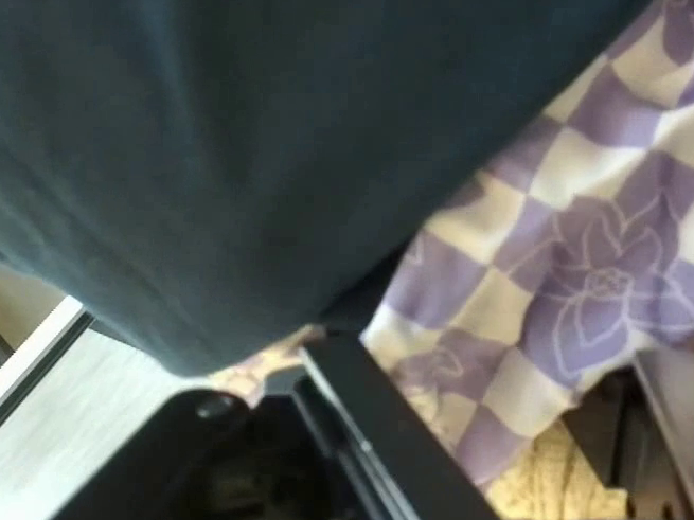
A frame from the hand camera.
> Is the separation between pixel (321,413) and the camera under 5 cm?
No.
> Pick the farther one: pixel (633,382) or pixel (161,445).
pixel (633,382)
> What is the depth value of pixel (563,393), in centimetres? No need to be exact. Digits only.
15
